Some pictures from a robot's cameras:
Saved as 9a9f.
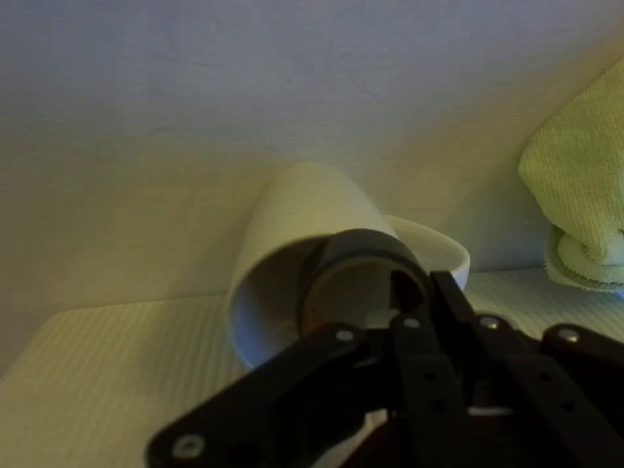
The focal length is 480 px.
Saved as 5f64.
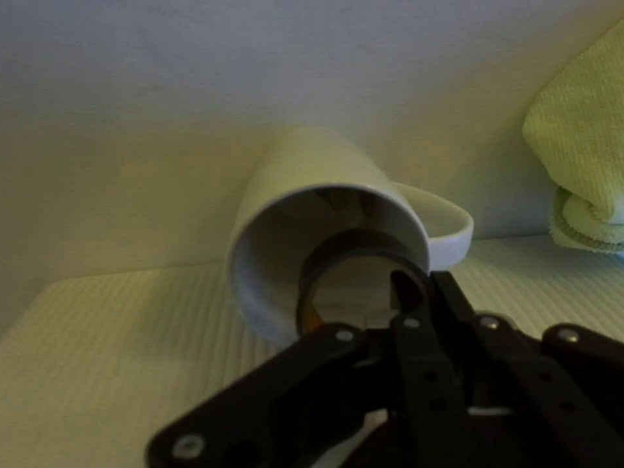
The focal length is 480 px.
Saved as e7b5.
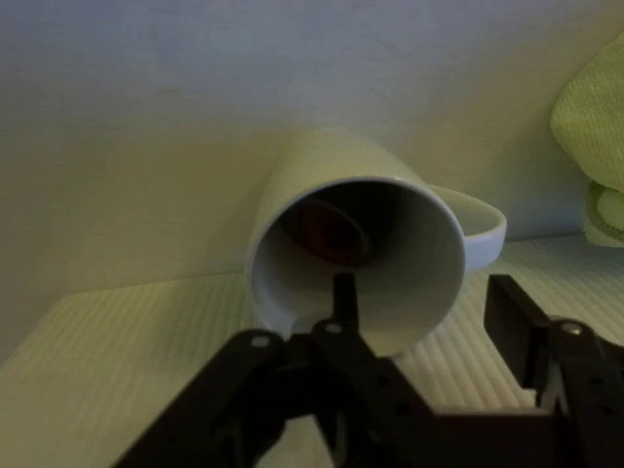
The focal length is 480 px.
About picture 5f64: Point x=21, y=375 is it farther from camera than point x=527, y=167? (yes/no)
No.
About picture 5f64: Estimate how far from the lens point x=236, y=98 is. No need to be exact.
258mm.
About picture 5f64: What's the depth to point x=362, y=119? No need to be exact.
268mm.
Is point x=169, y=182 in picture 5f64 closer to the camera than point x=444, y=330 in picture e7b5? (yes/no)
No.
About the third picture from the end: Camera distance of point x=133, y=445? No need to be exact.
212mm.
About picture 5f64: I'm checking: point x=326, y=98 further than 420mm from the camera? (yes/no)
No.
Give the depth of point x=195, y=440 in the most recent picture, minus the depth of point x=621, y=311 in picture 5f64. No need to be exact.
-157mm.
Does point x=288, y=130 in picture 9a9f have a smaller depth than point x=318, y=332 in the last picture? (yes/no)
No.
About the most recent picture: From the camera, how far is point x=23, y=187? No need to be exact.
260mm.
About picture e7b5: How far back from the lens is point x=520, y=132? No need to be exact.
265mm.
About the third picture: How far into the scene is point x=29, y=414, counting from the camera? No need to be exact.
207mm.
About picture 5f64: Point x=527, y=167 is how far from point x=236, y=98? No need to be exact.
180mm.
